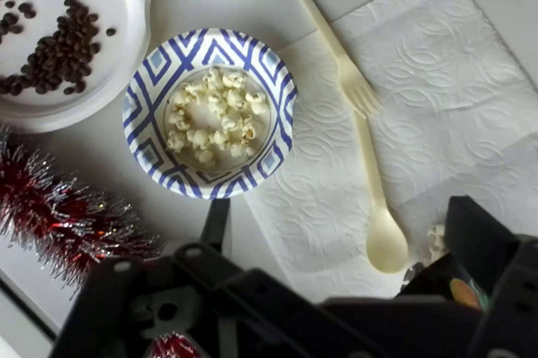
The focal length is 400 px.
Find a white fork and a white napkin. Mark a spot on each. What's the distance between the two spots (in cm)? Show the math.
White fork: at (347, 68), depth: about 37.4 cm
White napkin: at (431, 68), depth: about 37.2 cm
Difference across the image: about 7.8 cm
Depth difference = 37.4 - 37.2 = 0.2 cm
Total distance = sqrt(difference across the image^2 + depth difference^2) = sqrt(7.8^2 + 0.2^2) = 7.8 cm
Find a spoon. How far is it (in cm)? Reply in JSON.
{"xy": [386, 240], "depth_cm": 34.0}
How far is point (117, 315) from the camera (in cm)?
8.9
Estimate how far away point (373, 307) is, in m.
0.095
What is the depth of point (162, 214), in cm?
36.5
